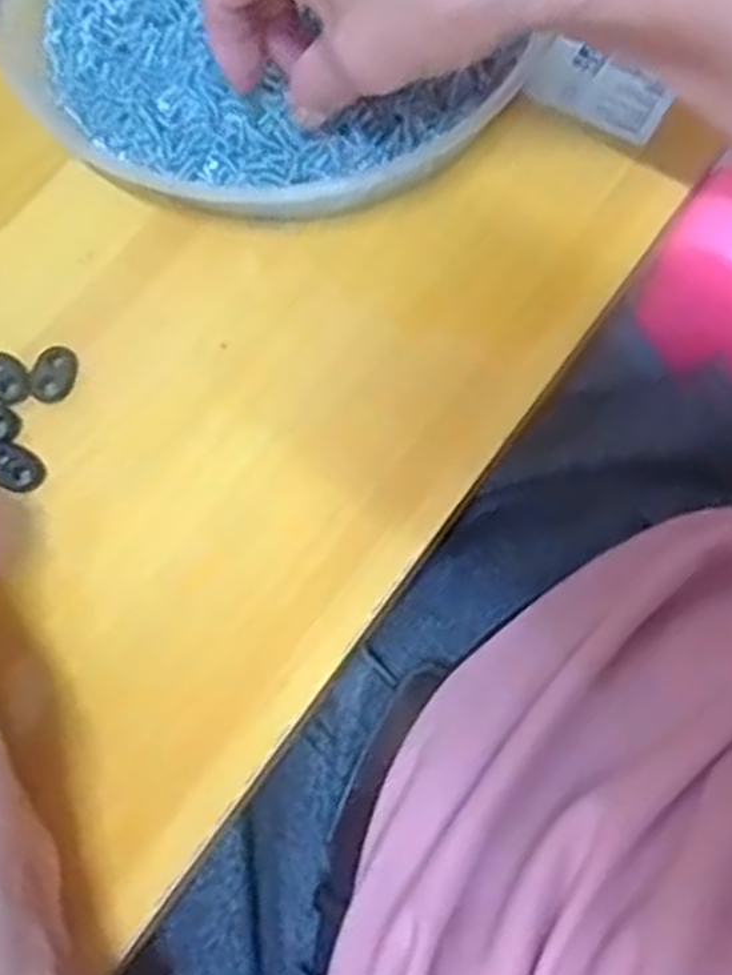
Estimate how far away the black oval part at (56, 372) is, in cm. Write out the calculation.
Edges: (53, 346), (53, 404)
Physical size ≈ 2.2 cm
Apparent size = 404 − 346 = 58 px
Focal length ≈ 1020 px
Depth = focal length × physical size / apparent size = 1020 × 2.2 / 58 = 38.7 cm
